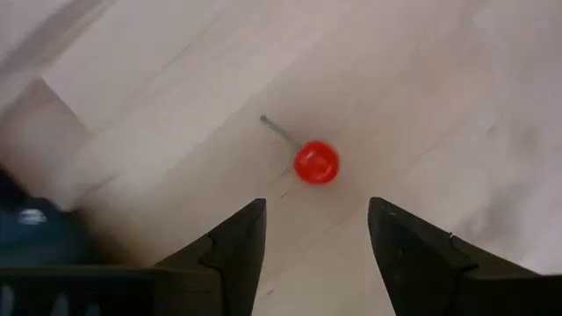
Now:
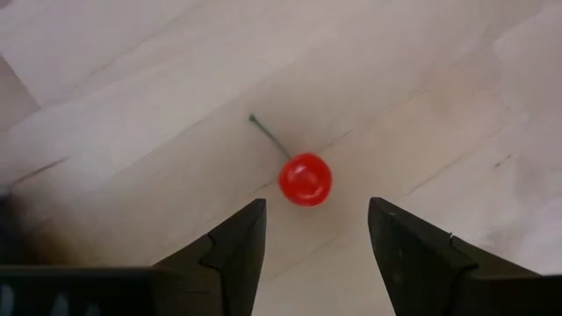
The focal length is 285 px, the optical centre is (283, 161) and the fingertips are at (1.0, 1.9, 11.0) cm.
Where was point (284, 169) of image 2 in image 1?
[296, 156]
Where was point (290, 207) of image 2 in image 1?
[305, 188]
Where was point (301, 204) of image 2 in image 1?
[314, 185]
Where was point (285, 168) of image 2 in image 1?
[298, 155]
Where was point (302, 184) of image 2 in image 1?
[313, 168]
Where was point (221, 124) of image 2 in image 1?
[239, 126]
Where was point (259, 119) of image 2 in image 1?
[270, 118]
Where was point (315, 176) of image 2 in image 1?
[324, 159]
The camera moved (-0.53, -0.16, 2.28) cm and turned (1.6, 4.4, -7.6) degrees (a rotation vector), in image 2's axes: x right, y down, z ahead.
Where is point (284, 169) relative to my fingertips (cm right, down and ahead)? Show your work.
In image 1: (296, 156)
Lens distortion: small
Without the rotation = (296, 156) rotated by (-1.6, -4.4, 7.6) degrees = (274, 164)
Parallax in x = 274 − 284 = -10 px
Pixels from centre = 274 − 283 = -9 px
Depth = (focal length × move right − pixels from centre × move ahead) ÷ parallax = (285 × (-0.53) − (-9) × 2.28) ÷ (-10) = (-151.05 − (-20.52)) ÷ (-10) = -130.53 ÷ (-10) = 13.1 cm
Right of the camera = (x − centre x) × depth ÷ focal length = (284 − 283) × 13.1 ÷ 285 = 0.0 cm
Down from the camera = (y − centre y) × depth ÷ focal length = (169 − 161) × 13.1 ÷ 285 = 0.4 cm
Offset = (right, down, depth) − fingertips = (0.0, 0.4, 13.1) − (1.0, 1.9, 11.0) = (-1.0, -1.5, 2.1) cm
Between the fingers? no
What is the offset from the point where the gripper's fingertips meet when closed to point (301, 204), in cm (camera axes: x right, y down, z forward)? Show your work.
In image 1: (314, 185)
Lens distortion: small
Without the rotation = (314, 185) rotated by (-1.6, -4.4, 7.6) degrees = (288, 195)
Parallax in x = 288 − 301 = -13 px
Pixels from centre = 288 − 283 = 5 px
Depth = (focal length × move right − pixels from centre × move ahead) ÷ parallax = (285 × (-0.53) − 5 × 2.28) ÷ (-13) = (-151.05 − 11.4) ÷ (-13) = -162.45 ÷ (-13) = 12.5 cm
Right of the camera = (x − centre x) × depth ÷ focal length = (301 − 283) × 12.5 ÷ 285 = 0.8 cm
Down from the camera = (y − centre y) × depth ÷ focal length = (204 − 161) × 12.5 ÷ 285 = 1.9 cm
Offset = (right, down, depth) − fingertips = (0.8, 1.9, 12.5) − (1.0, 1.9, 11.0) = (-0.2, 0.0, 1.5) cm
Between the fingers? maybe
